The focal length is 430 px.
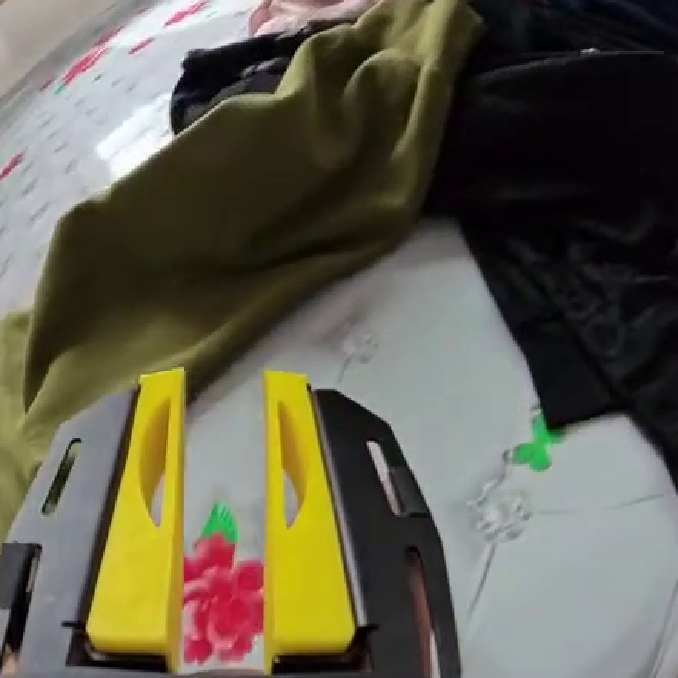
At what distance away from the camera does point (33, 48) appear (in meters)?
1.57

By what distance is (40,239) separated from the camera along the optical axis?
701mm

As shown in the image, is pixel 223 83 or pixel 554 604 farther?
pixel 223 83

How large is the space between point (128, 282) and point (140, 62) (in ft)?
3.59

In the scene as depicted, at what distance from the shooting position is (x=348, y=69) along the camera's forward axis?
415 mm

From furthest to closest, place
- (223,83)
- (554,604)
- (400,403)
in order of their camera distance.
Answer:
(223,83), (400,403), (554,604)

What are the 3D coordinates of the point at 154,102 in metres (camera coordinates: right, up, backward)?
(-0.388, 0.566, -0.867)

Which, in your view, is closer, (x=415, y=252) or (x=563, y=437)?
(x=563, y=437)

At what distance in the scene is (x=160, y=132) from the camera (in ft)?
2.49

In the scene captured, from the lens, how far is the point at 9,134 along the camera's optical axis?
4.257ft

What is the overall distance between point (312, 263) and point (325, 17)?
1.307 ft

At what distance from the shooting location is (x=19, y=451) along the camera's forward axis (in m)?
0.37

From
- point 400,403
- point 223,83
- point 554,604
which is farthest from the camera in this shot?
point 223,83

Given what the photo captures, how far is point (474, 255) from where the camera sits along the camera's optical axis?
421 millimetres

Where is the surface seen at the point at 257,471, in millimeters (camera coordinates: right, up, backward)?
(-66, -112, -353)

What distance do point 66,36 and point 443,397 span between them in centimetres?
254.3

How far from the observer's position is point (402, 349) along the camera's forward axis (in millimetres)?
386

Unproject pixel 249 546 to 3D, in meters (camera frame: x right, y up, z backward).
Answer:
(-0.065, -0.168, -0.319)

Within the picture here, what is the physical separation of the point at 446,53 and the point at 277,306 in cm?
30.6

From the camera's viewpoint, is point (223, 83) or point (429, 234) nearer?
point (429, 234)

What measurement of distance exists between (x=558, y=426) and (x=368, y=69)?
1.196ft

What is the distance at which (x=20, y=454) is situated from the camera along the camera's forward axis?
369mm

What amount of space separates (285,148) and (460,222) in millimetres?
187
